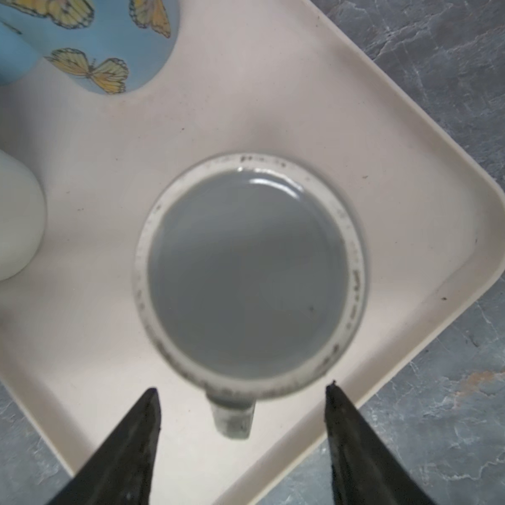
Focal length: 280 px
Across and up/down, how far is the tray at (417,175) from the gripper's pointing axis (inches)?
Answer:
3.8 in to the right / 2.0 in up
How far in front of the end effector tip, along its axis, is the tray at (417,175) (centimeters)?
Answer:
9.2 cm
